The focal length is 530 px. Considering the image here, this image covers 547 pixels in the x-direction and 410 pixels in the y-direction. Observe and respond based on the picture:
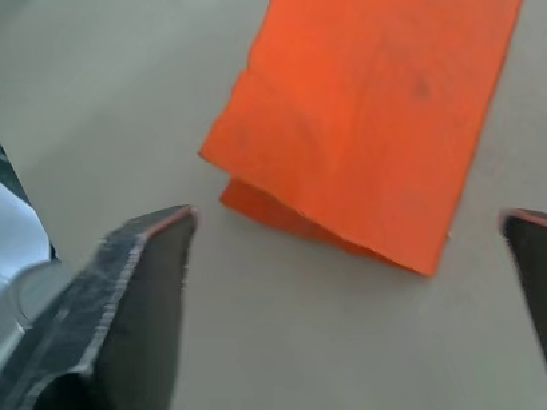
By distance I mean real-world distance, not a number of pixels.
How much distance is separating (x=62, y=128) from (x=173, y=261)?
192mm

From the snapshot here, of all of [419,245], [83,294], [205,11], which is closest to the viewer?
[83,294]

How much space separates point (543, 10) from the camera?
0.165m

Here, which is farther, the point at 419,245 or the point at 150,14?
the point at 150,14

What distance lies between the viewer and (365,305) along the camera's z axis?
6.18 inches

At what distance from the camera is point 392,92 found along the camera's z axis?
17.0 centimetres

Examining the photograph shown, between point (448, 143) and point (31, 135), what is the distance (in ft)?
0.674

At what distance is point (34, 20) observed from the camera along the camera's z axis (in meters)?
0.310

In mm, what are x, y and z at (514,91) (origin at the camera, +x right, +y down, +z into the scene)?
(78, -37, 161)

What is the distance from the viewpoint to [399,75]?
17.1 centimetres

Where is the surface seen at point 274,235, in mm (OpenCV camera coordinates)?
(1, 10, 175)

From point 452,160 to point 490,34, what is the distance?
0.049m

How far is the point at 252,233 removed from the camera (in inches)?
7.06

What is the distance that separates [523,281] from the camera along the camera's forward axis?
3.76 inches

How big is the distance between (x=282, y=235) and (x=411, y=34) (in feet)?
0.272

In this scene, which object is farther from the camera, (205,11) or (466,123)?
(205,11)

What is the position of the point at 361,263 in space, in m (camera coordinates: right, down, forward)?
(0.027, 0.018, 0.162)

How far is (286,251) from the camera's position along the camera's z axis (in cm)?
17.2

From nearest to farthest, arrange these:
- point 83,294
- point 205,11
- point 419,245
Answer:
1. point 83,294
2. point 419,245
3. point 205,11

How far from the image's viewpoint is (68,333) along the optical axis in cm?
6.5

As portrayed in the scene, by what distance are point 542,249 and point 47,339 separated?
0.249ft

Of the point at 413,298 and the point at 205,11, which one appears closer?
the point at 413,298

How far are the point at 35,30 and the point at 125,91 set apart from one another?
0.328 feet
